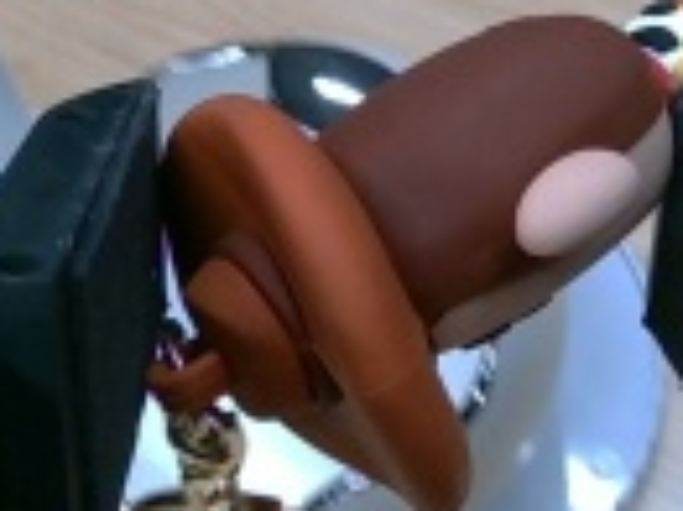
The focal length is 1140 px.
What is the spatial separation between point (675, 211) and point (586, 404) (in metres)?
0.227

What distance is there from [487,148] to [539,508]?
22.9cm

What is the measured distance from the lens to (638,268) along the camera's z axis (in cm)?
34.2

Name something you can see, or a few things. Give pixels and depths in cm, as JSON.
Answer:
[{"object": "brown toy figure keychain", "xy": [445, 216], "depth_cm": 9.1}]

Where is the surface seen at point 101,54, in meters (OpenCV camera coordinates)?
(-0.097, -0.082, 0.453)

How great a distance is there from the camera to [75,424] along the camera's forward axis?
78mm

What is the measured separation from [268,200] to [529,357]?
6.79 inches

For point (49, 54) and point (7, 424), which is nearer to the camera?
point (7, 424)

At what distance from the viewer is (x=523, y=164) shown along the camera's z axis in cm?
9.2

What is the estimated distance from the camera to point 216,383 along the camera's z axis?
98mm

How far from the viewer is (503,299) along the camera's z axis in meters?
0.095

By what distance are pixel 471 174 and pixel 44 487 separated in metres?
0.040

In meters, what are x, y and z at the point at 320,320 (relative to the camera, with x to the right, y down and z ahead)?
(-0.002, 0.005, 0.087)

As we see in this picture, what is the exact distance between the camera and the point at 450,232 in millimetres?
91

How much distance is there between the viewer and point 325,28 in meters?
0.440

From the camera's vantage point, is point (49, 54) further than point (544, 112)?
Yes

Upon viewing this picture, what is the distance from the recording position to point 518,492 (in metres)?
0.308
